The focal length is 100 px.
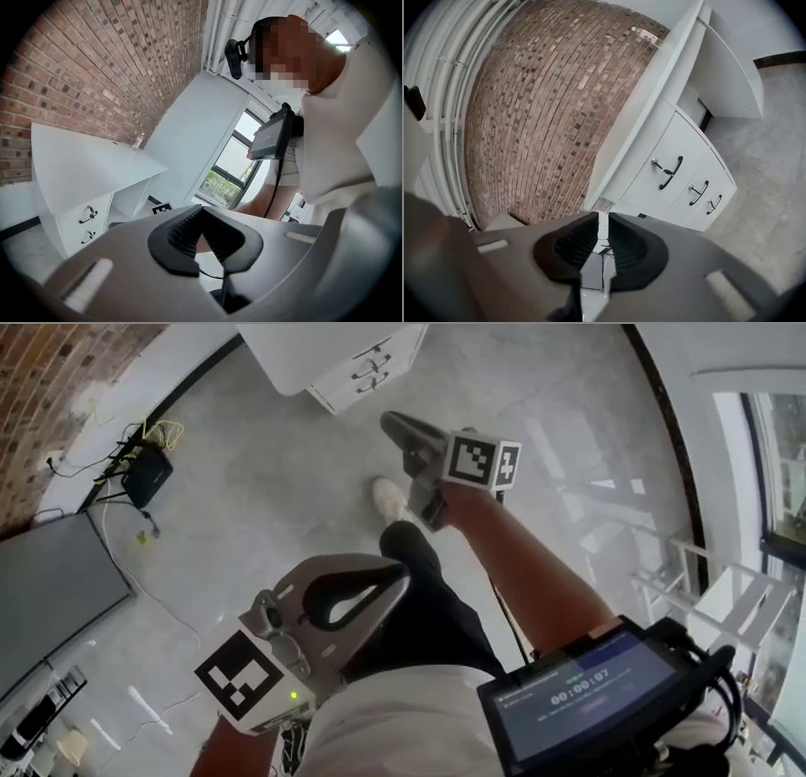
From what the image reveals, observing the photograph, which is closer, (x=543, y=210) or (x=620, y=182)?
(x=620, y=182)

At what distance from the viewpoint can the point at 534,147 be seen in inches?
32.12

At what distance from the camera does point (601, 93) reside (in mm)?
713

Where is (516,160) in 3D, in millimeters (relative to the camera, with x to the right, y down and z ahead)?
(-871, -6, 844)

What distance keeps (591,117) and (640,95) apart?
51.2cm

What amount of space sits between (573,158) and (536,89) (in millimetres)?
686

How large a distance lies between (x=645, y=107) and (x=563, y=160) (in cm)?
81.7

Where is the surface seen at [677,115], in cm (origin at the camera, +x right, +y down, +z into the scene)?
(20.3, -12.5, 24.1)

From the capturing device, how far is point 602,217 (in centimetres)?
104.2

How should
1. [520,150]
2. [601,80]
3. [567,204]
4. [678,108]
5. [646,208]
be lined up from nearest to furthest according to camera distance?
[678,108] < [646,208] < [601,80] < [520,150] < [567,204]

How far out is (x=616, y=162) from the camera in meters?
0.20

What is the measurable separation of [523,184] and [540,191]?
215 mm

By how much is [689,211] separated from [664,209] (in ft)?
0.51

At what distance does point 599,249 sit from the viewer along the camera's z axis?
118.8 centimetres

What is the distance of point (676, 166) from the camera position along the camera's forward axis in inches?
11.22

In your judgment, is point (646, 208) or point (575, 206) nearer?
point (646, 208)

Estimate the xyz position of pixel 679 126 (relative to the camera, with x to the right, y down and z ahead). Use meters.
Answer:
(0.210, -0.096, 0.250)

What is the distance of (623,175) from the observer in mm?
289

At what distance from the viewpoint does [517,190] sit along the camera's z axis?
37.15 inches

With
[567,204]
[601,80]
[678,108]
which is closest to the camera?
[678,108]

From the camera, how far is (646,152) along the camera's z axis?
0.886ft

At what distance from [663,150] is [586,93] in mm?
726

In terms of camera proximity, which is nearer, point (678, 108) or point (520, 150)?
point (678, 108)
